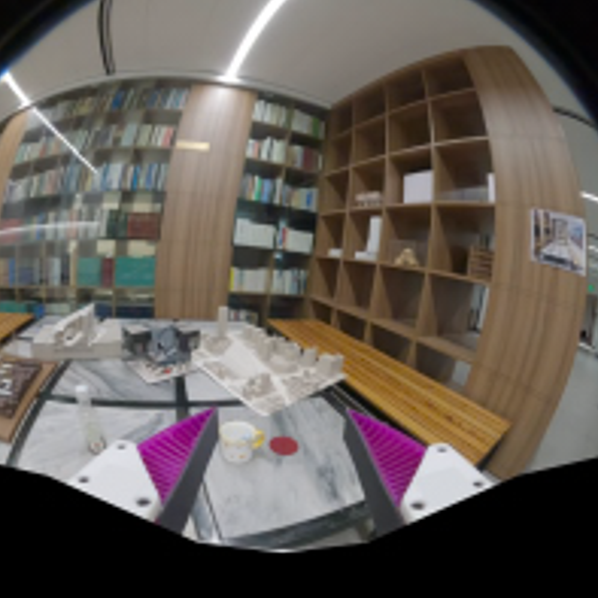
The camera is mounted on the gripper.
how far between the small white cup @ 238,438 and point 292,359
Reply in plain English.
I get 0.71m.

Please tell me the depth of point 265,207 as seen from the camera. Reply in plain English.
3.14m, roughly.

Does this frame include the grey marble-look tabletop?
Yes

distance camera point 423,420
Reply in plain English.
The camera is 1.06m from point 423,420.

